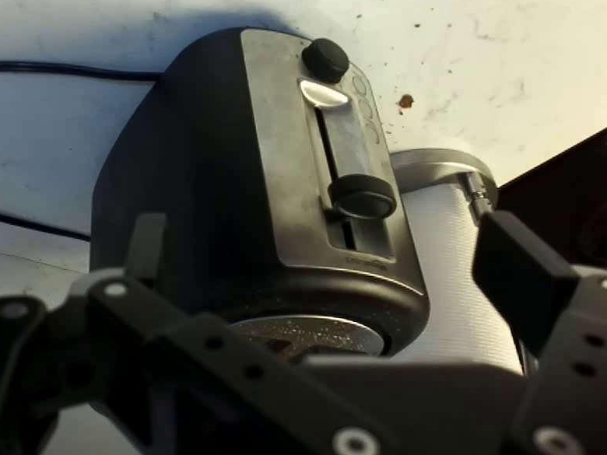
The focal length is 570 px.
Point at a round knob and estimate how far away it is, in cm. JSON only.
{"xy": [324, 61], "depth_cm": 33.4}
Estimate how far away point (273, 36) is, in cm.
34.4
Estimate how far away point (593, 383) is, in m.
0.08
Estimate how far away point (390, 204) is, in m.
0.28
